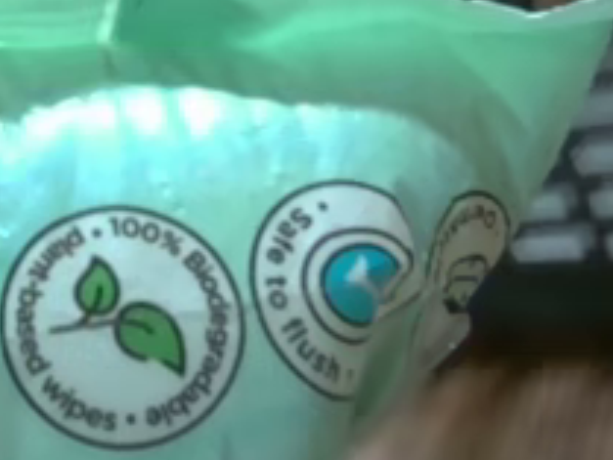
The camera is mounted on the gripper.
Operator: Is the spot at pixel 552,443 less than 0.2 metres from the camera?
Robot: No
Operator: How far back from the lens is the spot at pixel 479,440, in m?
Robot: Approx. 0.412 metres
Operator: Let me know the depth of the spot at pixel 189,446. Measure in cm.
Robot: Approx. 6.9 centimetres
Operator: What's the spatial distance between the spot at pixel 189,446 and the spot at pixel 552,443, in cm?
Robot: Approx. 34.9 centimetres
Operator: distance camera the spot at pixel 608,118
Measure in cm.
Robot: Approx. 36.7 centimetres
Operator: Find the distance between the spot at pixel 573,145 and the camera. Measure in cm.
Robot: Approx. 38.2 centimetres
